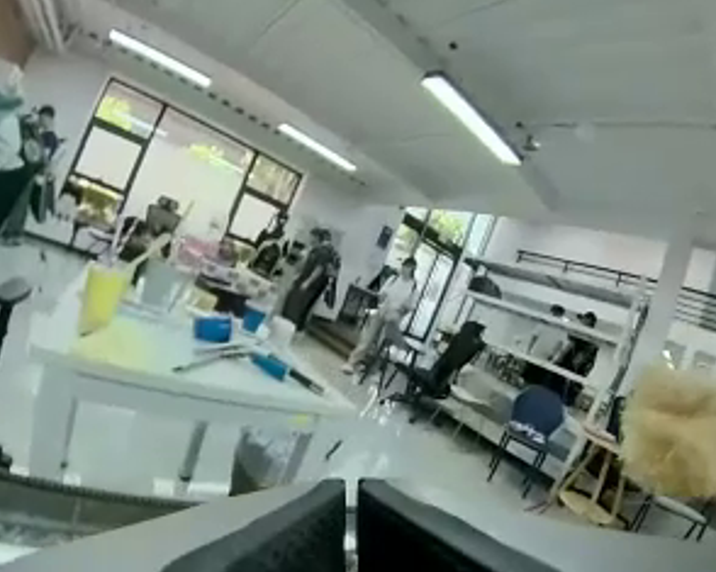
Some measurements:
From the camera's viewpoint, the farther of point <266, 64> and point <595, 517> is point <266, 64>.
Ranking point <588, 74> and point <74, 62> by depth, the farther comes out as point <74, 62>.
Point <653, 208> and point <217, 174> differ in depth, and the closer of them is point <653, 208>.
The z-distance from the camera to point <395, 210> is 5.1 m.
